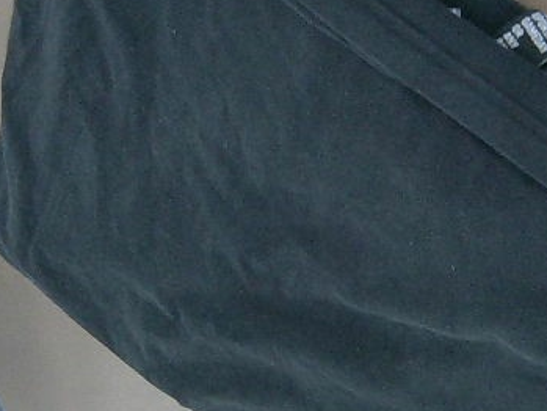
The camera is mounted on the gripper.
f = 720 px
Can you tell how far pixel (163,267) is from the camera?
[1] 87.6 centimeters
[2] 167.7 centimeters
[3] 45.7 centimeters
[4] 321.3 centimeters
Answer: 3
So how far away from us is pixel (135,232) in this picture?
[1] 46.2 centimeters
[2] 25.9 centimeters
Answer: 1
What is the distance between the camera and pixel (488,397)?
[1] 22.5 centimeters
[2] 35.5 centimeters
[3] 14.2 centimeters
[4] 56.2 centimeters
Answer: 2
